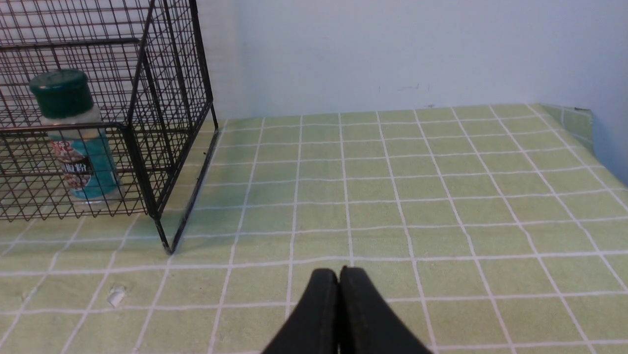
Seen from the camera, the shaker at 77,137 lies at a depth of 33 centimeters.
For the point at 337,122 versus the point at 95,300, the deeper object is the point at 337,122.
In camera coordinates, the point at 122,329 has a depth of 31 centimeters.
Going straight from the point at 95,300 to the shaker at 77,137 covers 12 centimeters.
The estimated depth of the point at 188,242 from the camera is 38 centimeters.
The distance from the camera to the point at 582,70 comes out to 54 centimeters.
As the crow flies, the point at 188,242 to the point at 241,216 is 5 centimeters.
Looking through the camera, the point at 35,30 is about 52 centimeters away.
